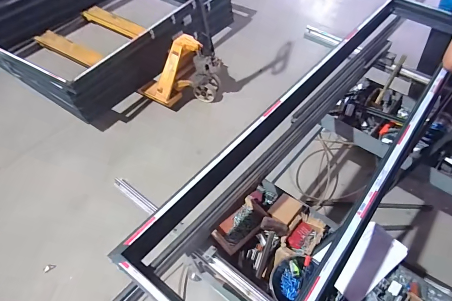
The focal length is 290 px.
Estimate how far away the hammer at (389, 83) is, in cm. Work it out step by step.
Edge pixels: (405, 55), (375, 106)
Physical span parallel to the image plane ~ 33.0 cm
Span in the image = sqrt((405 - 375)**2 + (106 - 55)**2) = 59 px
Distance = focal length * physical span / span in the image = 290 * 33.0 / 59 = 162.2 cm
